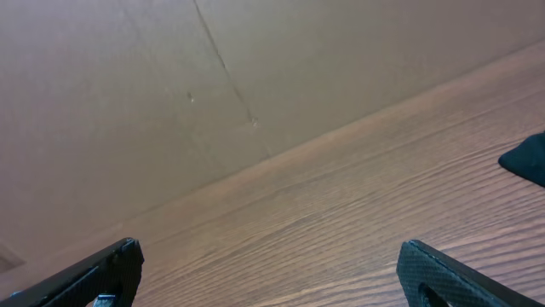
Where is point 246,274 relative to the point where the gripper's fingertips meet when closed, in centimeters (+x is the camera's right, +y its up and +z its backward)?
(-3.1, -12.6, -27.0)

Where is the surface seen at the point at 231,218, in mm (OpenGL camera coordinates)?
(-70, -120, -501)

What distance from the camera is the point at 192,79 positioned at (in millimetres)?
590

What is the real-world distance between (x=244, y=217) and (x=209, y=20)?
0.39 m

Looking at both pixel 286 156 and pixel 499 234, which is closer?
pixel 499 234

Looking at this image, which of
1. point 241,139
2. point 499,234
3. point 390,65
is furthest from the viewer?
point 241,139

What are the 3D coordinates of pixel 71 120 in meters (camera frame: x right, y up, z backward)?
(-0.461, 0.073, -0.634)

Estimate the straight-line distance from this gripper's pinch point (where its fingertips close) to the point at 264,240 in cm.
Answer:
32.6

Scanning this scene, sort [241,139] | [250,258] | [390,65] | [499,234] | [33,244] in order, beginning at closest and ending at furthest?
[499,234], [250,258], [390,65], [241,139], [33,244]

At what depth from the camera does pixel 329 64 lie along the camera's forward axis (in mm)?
566

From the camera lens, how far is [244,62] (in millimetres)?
572

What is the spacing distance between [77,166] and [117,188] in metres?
0.10

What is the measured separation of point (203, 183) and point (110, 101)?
283 millimetres

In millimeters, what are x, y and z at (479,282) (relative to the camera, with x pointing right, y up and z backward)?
(48, -30, -62)

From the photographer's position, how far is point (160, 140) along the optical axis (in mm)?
648

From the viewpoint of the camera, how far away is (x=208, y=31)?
1.807 feet

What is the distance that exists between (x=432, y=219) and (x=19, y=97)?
83.0cm

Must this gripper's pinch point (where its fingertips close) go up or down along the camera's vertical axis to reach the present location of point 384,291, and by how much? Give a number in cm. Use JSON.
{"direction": "down", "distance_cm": 9.8}

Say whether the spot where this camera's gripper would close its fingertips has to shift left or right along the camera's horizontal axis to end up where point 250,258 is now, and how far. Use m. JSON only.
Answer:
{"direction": "left", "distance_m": 0.027}

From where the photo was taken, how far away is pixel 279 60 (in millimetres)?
567

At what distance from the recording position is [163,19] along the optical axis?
0.54 metres

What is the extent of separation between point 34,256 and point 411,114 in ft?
3.55

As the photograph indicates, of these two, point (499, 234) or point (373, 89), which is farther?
point (373, 89)

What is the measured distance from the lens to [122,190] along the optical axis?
2.321ft

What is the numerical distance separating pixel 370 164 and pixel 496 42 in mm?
373

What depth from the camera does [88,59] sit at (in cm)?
57.7

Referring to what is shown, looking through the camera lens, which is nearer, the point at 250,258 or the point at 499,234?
the point at 499,234
